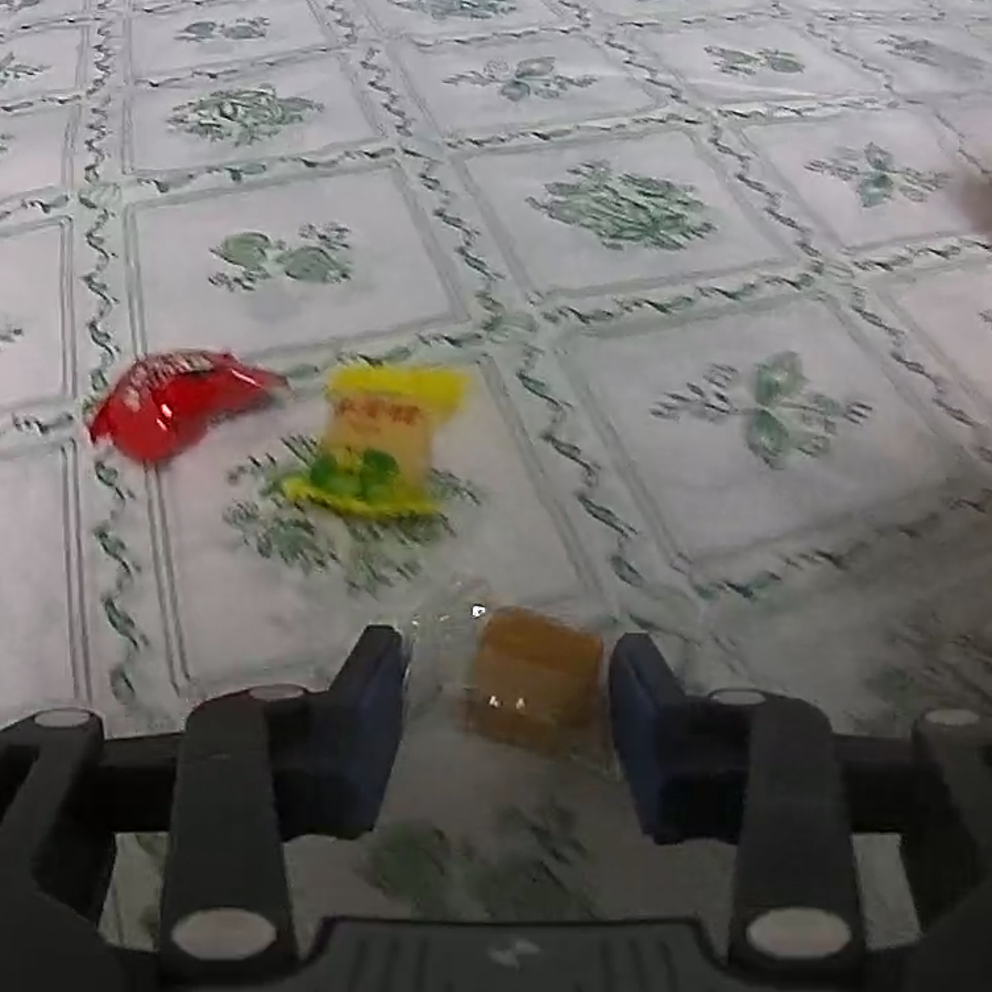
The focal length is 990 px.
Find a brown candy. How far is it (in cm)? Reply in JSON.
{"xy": [526, 677], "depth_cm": 15.1}
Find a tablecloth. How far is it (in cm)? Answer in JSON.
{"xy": [669, 17], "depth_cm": 39.7}
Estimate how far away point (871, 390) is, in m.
0.236
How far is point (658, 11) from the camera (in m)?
0.403
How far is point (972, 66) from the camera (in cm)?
39.1
